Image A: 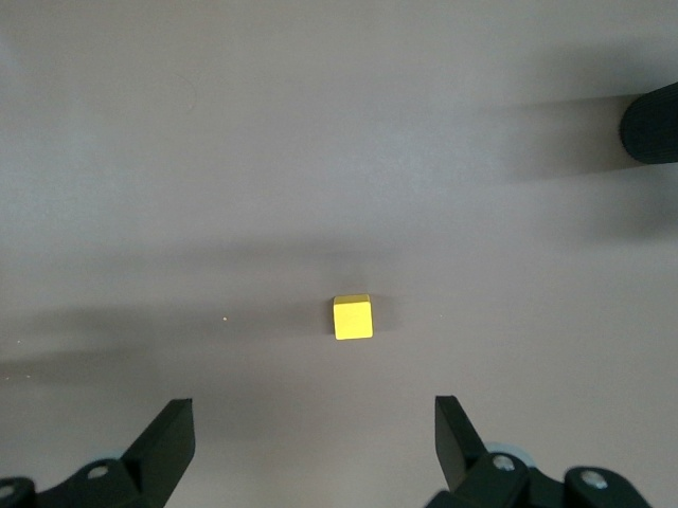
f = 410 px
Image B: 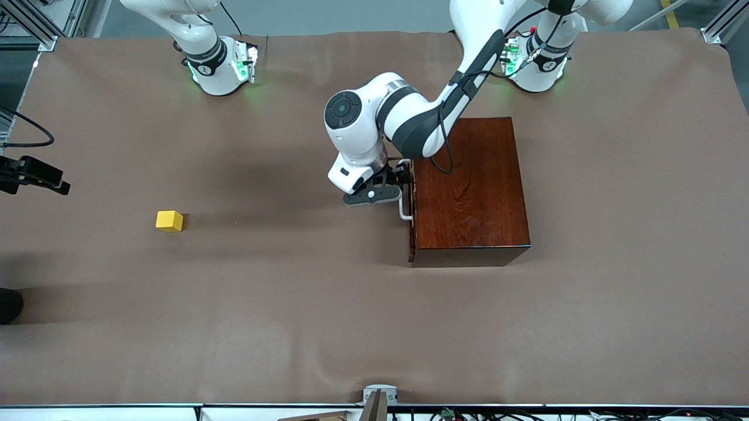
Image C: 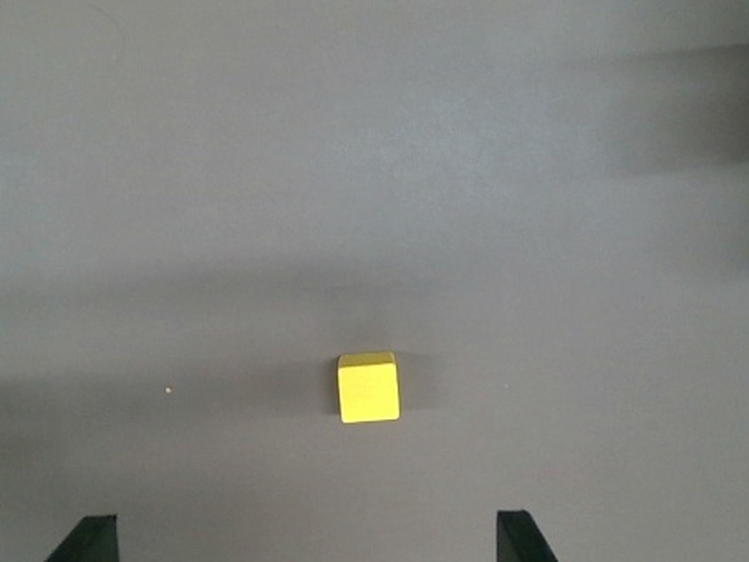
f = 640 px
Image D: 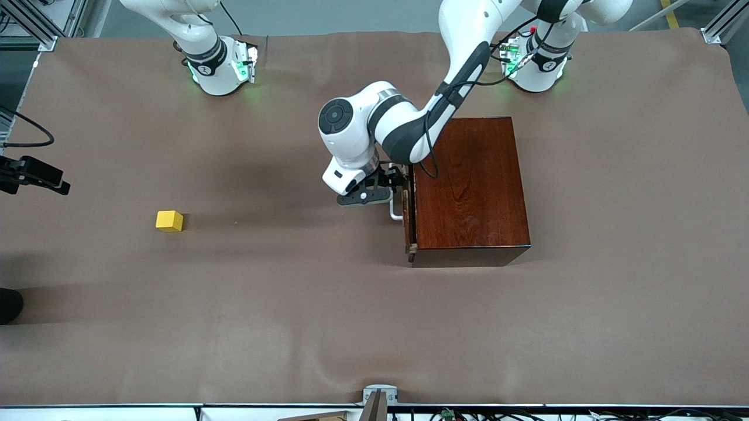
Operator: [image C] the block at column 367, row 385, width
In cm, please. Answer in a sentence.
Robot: The breadth of the block at column 367, row 385 is about 5.2 cm.
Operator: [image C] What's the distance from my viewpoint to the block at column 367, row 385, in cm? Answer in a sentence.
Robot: Measured from the camera, the block at column 367, row 385 is 54.6 cm away.
